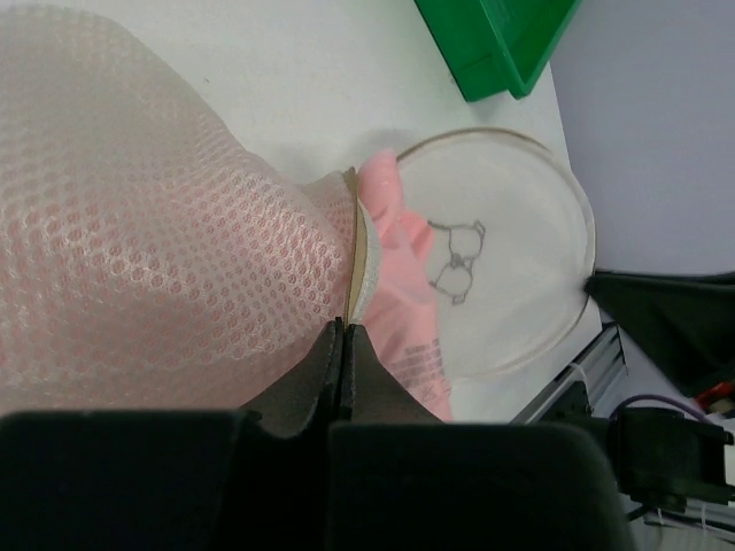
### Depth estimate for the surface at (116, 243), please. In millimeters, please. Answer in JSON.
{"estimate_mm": 170}

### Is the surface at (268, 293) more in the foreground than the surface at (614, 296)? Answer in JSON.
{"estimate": true}

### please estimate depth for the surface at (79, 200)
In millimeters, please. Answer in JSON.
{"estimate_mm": 171}

